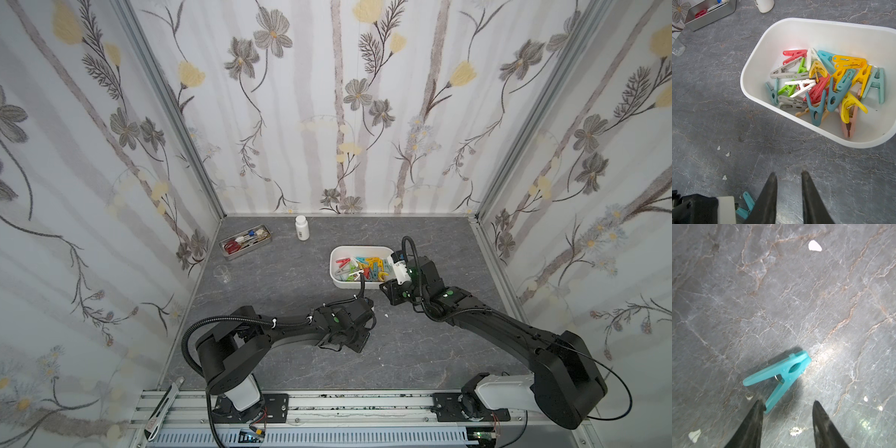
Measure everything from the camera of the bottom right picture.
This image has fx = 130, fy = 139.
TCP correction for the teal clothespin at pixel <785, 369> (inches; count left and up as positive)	(0.0, 0.8)
